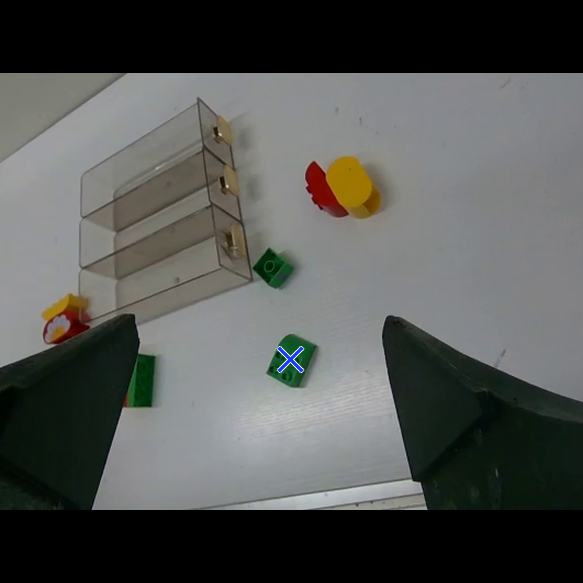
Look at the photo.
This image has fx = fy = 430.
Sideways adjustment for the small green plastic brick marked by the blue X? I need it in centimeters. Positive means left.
-2.0
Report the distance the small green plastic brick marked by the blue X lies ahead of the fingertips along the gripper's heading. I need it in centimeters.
13.2
